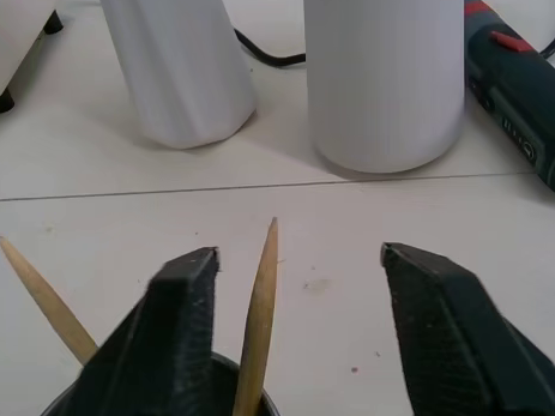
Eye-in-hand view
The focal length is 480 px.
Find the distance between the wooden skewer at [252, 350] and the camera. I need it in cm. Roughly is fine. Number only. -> 13
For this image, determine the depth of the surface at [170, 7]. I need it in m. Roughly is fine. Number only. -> 0.25
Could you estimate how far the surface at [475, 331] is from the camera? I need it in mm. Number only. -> 63
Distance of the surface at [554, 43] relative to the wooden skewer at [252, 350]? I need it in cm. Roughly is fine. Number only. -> 28
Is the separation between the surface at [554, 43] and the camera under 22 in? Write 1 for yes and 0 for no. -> 1
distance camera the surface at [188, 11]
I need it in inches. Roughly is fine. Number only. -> 10
